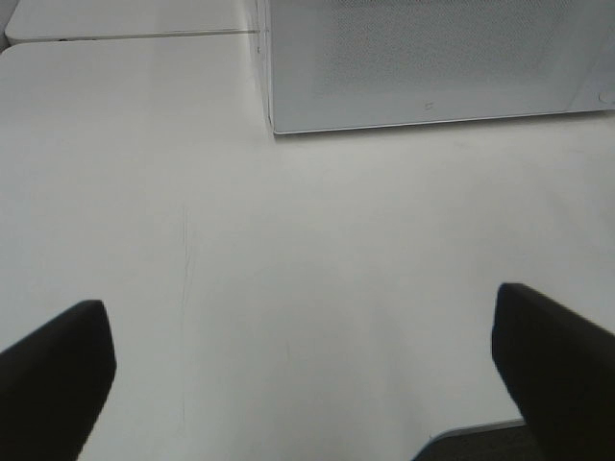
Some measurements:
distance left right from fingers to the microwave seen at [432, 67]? right: 13.8 centimetres
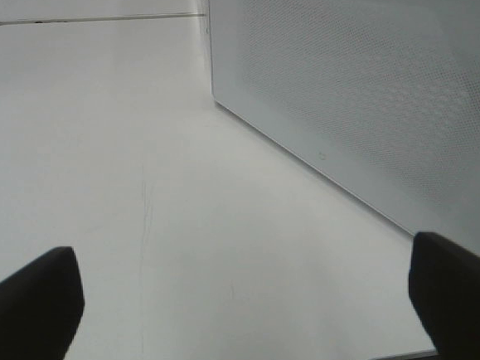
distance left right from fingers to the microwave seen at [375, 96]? right: 11.3 centimetres
